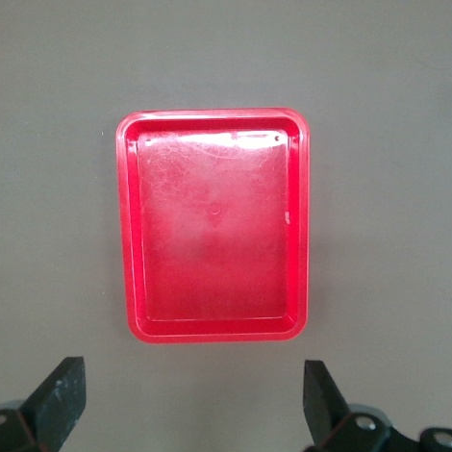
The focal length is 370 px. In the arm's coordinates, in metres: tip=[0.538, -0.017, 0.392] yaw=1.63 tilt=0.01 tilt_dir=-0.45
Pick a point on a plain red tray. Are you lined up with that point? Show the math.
Plain red tray: pixel (214, 191)
Spot straight below the gripper: (214, 239)
Error right in the image: about 0.003 m
Error up in the image: about 0.071 m
Image right, in the arm's axes = (cos(yaw), sin(yaw)) = (cos(1.63), sin(1.63)) = (-0.059, 0.998)
Image up, in the arm's axes = (-sin(yaw), cos(yaw)) = (-0.998, -0.059)
Move = error right * image right + error up * image up = 0.003 * (-0.059, 0.998) + 0.071 * (-0.998, -0.059) = (-0.071, -0.001) m
Target = tip + move = (0.538, -0.017) + (-0.071, -0.001) = (0.467, -0.018) m
Distance to move = sqrt((-0.071)^2 + (-0.001)^2) = 0.071 m
Lined up (within 0.02 m)? 0.071 >= 0.02, so no
